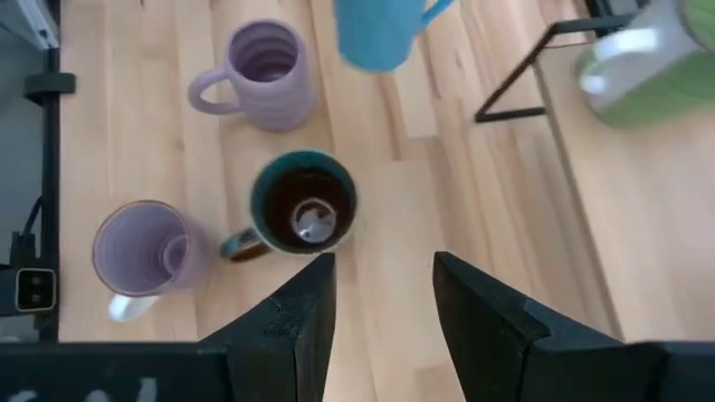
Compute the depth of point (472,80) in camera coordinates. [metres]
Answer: about 0.482m
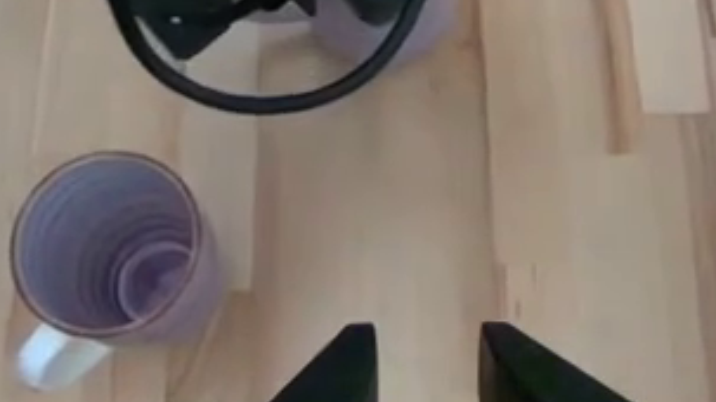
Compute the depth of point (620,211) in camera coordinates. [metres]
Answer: about 0.442m
